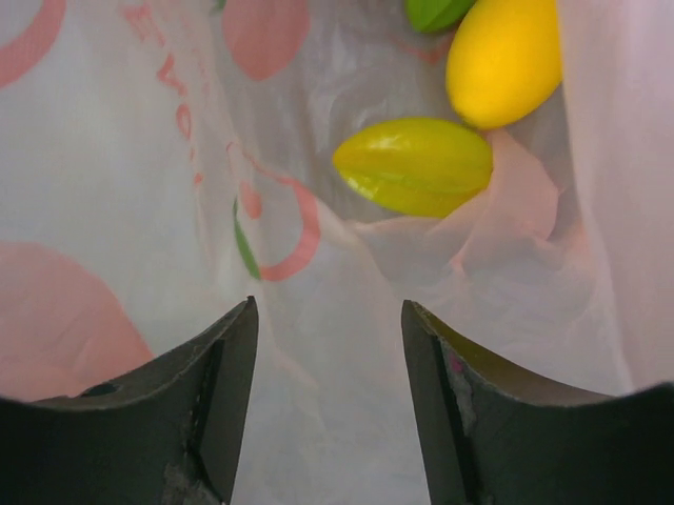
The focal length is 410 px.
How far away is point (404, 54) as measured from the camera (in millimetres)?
258

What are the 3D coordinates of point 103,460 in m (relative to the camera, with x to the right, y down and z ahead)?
(-0.031, 0.028, 0.054)

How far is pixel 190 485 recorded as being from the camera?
0.258ft

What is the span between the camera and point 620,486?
42 mm

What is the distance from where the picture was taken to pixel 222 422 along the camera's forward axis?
0.328ft

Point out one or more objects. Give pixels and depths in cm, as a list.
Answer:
- yellow fruit [504, 58]: 21.4 cm

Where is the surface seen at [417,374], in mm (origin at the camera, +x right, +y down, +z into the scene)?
(24, 36, 122)

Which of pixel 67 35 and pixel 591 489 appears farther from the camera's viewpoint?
pixel 67 35

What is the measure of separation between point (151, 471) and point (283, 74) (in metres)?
0.245

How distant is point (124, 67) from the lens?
0.823ft

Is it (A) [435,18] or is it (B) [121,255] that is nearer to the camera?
(A) [435,18]

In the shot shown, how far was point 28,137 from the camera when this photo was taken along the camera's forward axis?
0.845ft

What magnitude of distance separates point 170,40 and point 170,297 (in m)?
0.209

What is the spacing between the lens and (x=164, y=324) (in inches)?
14.43

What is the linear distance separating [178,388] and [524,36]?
228 mm

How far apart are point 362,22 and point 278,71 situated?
60 mm

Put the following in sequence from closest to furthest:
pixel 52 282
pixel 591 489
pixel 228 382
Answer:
pixel 591 489 < pixel 228 382 < pixel 52 282

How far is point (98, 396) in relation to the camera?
2.72 inches
